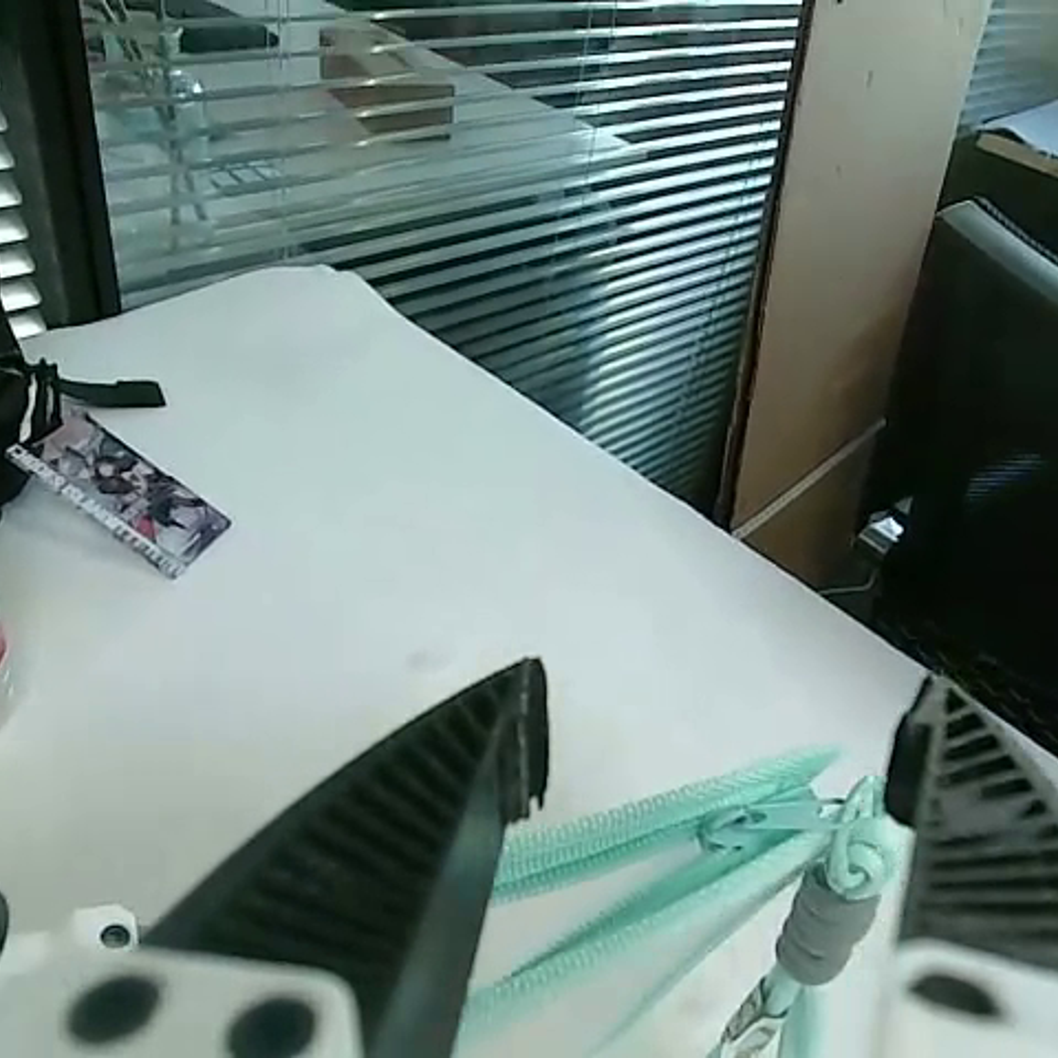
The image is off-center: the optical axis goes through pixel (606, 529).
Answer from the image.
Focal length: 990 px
x, y, z in millimeters of the printed card relative to the camera (x right, y down, z forward)?
Answer:
(-247, -19, 511)
